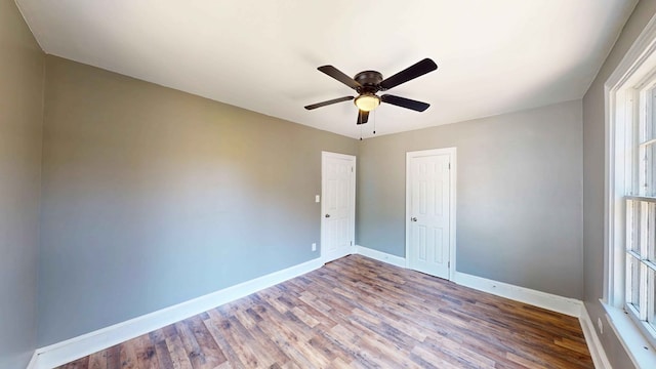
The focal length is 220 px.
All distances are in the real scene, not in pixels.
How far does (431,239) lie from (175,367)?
348 centimetres

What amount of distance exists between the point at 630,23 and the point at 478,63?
29.1 inches

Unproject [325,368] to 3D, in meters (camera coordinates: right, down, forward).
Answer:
(-0.02, 1.47, 1.76)

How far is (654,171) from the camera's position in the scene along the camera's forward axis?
4.50ft

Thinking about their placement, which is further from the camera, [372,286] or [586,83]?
[372,286]

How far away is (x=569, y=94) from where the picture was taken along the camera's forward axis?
7.62 ft

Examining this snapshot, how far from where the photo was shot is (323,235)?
396 cm

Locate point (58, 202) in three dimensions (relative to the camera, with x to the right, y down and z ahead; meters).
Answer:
(-2.19, 0.15, 1.79)

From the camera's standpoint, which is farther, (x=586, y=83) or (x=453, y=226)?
(x=453, y=226)

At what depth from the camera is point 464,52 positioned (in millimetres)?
1640

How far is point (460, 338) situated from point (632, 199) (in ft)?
5.57

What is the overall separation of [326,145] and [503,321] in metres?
3.35

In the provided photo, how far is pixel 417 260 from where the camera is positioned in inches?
147

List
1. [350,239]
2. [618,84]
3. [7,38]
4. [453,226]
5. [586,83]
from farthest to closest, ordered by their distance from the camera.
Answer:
[350,239]
[453,226]
[586,83]
[618,84]
[7,38]

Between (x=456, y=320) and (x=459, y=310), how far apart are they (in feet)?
0.81

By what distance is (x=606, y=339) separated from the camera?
166cm

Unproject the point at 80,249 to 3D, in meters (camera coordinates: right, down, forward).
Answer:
(-2.11, 0.55, 1.87)

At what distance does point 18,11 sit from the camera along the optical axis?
1.32m

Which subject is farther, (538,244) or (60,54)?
(538,244)

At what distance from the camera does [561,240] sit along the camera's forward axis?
2531mm

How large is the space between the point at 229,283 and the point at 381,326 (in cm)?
188

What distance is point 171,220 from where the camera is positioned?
234cm

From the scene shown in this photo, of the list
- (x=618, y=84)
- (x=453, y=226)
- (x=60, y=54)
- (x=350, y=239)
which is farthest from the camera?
(x=350, y=239)
